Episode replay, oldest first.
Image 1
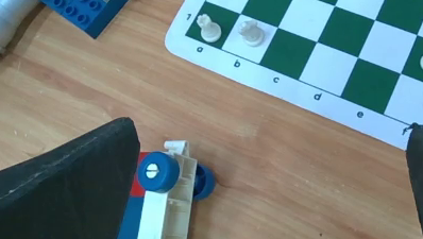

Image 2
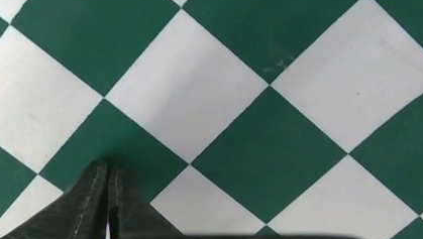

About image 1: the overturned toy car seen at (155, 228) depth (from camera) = 32.4 centimetres
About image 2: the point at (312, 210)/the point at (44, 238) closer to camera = the point at (44, 238)
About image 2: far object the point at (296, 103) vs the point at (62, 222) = the point at (296, 103)
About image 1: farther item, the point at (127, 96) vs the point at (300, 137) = the point at (127, 96)
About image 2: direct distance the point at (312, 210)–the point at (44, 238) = 11.1 centimetres
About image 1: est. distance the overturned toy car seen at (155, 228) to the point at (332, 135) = 14.5 centimetres
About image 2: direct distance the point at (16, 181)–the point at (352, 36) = 12.2 centimetres
